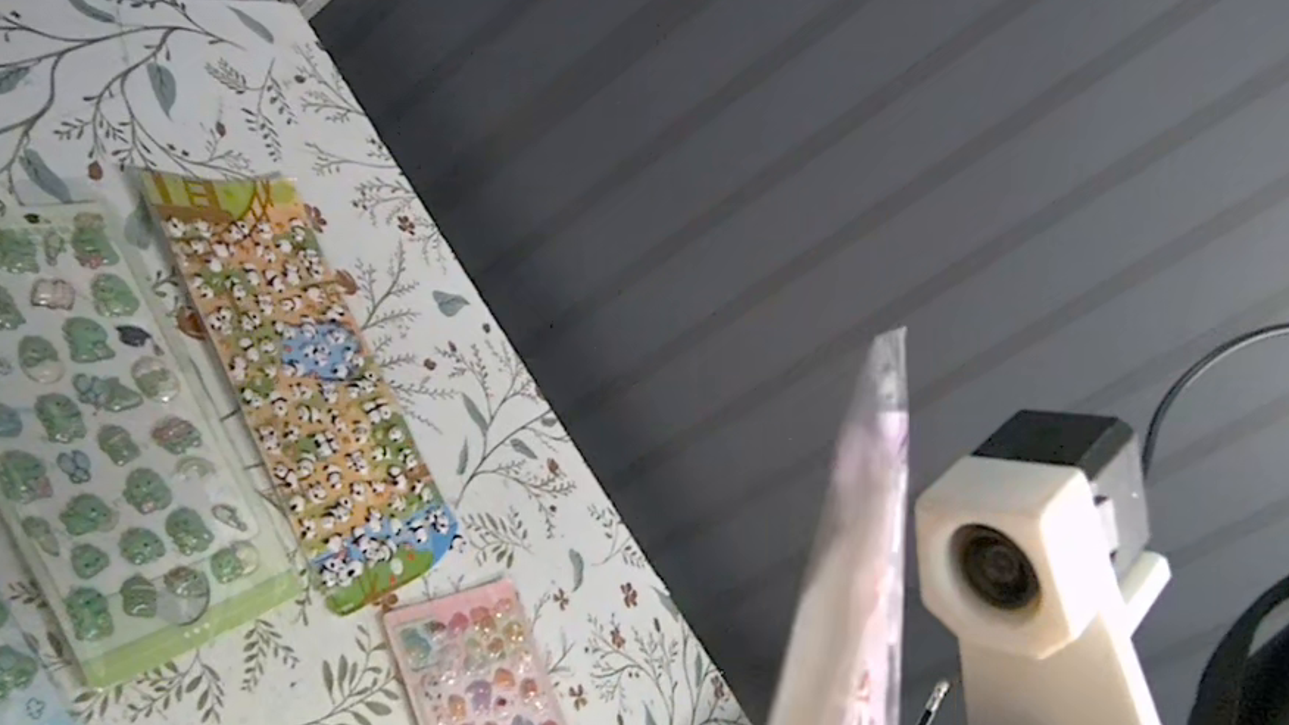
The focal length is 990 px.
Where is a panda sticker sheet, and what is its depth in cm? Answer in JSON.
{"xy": [355, 484], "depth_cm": 49.6}
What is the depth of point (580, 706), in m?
0.563
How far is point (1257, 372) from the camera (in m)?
0.610
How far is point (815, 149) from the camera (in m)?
0.635
